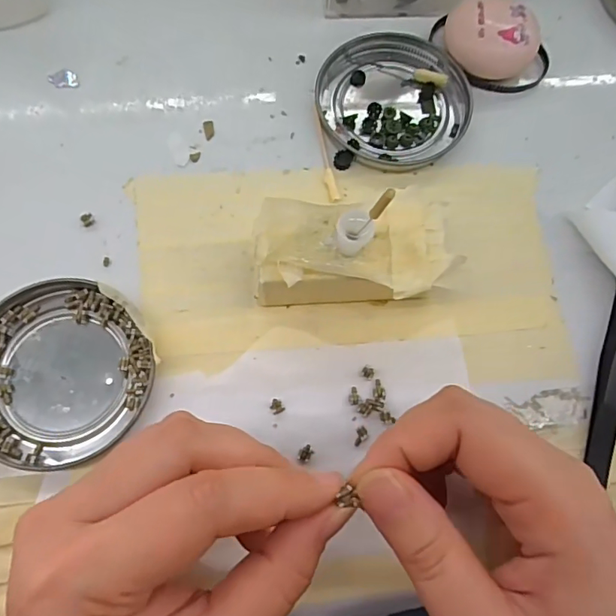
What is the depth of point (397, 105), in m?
0.264
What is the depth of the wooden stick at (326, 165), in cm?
25.8
